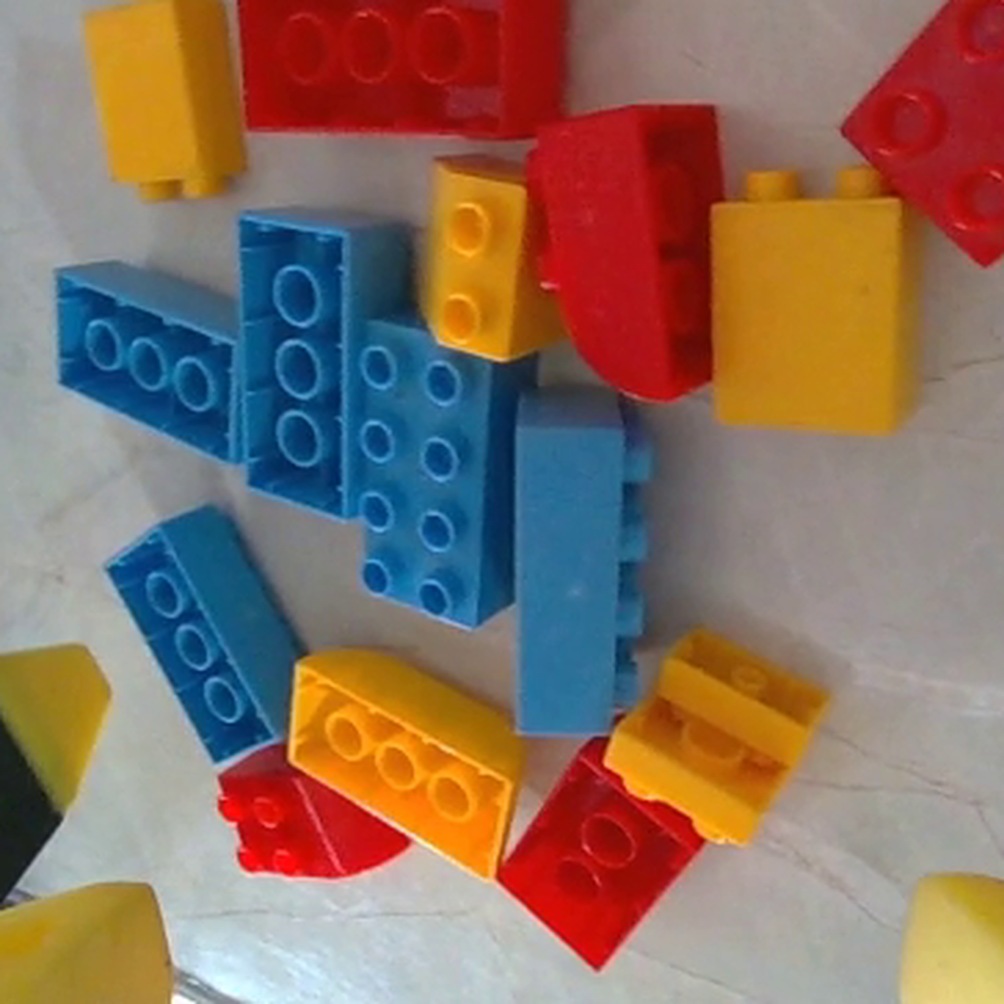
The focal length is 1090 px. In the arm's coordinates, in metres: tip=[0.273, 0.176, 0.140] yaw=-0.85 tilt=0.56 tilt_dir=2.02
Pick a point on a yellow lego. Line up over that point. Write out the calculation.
Yellow lego: at (812, 274)
Spot straight below the gripper: (892, 526)
Error right in the picture ≈ -0.014 m
Error up in the picture ≈ 0.047 m
Picture right, in the arm's axes = (cos(yaw), sin(yaw)) = (cos(-0.85), sin(-0.85)) = (0.660, -0.751)
Picture up, in the arm's axes = (-sin(yaw), cos(yaw)) = (0.751, 0.660)
Move = error right * picture right + error up * picture up = -0.014 * (0.660, -0.751) + 0.047 * (0.751, 0.660) = (0.026, 0.042) m
Target = tip + move = (0.273, 0.176) + (0.026, 0.042) = (0.299, 0.218) m
Distance to move = sqrt(0.026^2 + 0.042^2) = 0.049 m
Already lined up (within 0.02 m)? 0.049 >= 0.02, so no
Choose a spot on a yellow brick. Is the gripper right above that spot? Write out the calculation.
Yellow brick: at (161, 48)
Spot straight below the gripper: (892, 526)
Error right in the picture ≈ -0.161 m
Error up in the picture ≈ 0.091 m
Picture right, in the arm's axes = (cos(yaw), sin(yaw)) = (cos(-0.85), sin(-0.85)) = (0.660, -0.751)
Picture up, in the arm's axes = (-sin(yaw), cos(yaw)) = (0.751, 0.660)
Move = error right * picture right + error up * picture up = -0.161 * (0.660, -0.751) + 0.091 * (0.751, 0.660) = (-0.038, 0.181) m
Target = tip + move = (0.273, 0.176) + (-0.038, 0.181) = (0.235, 0.357) m
Distance to move = sqrt((-0.038)^2 + 0.181^2) = 0.185 m
Lined up (within 0.02 m)? 0.185 >= 0.02, so no
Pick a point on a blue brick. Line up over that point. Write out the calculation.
Blue brick: at (191, 591)
Spot straight below the gripper: (892, 526)
Error right in the picture ≈ -0.168 m
Error up in the picture ≈ -0.038 m
Picture right, in the arm's axes = (cos(yaw), sin(yaw)) = (cos(-0.85), sin(-0.85)) = (0.660, -0.751)
Picture up, in the arm's axes = (-sin(yaw), cos(yaw)) = (0.751, 0.660)
Move = error right * picture right + error up * picture up = -0.168 * (0.660, -0.751) + (-0.038) * (0.751, 0.660) = (-0.139, 0.101) m
Target = tip + move = (0.273, 0.176) + (-0.139, 0.101) = (0.134, 0.277) m
Distance to move = sqrt((-0.139)^2 + 0.101^2) = 0.172 m
Already lined up (within 0.02 m)? 0.172 >= 0.02, so no
